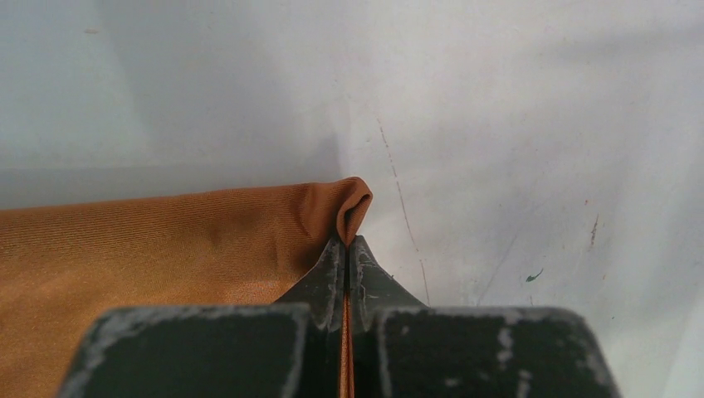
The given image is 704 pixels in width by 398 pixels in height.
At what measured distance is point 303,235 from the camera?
0.139m

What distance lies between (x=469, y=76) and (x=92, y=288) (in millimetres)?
164

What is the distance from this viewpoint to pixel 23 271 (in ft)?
0.375

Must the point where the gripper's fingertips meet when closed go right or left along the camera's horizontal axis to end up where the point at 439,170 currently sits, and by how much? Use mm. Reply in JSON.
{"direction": "right", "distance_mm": 40}

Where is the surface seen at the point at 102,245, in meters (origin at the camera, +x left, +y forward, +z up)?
(0.084, 0.118, -0.015)

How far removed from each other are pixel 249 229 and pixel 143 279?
0.041 m

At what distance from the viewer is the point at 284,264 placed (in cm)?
14.0

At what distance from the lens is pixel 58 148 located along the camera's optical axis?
0.110m

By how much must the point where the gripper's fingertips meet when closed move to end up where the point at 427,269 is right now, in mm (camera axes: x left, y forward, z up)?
(-38, 27, -17)

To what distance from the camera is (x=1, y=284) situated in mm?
114

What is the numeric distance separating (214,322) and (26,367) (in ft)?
0.479

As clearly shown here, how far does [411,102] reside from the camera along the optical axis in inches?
5.65

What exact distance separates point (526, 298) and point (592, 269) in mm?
51

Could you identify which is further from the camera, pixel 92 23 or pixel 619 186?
pixel 619 186

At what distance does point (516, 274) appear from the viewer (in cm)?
19.9

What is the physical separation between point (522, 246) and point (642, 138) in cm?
9.1

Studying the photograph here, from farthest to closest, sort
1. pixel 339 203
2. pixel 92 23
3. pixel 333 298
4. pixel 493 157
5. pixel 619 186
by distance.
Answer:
pixel 619 186, pixel 493 157, pixel 339 203, pixel 92 23, pixel 333 298

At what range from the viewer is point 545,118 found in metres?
0.169

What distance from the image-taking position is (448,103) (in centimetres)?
14.9

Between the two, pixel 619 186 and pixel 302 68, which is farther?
pixel 619 186

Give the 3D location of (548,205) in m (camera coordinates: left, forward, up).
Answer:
(-0.103, 0.189, -0.002)

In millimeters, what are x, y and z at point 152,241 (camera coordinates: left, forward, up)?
(70, 123, -14)

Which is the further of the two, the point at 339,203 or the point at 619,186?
the point at 619,186

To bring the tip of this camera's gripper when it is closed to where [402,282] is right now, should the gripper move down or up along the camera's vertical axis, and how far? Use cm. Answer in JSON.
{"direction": "down", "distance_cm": 2.2}

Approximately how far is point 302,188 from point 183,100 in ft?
0.165

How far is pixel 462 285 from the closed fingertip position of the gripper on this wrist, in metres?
0.075

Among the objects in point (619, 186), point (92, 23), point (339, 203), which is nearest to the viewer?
point (92, 23)
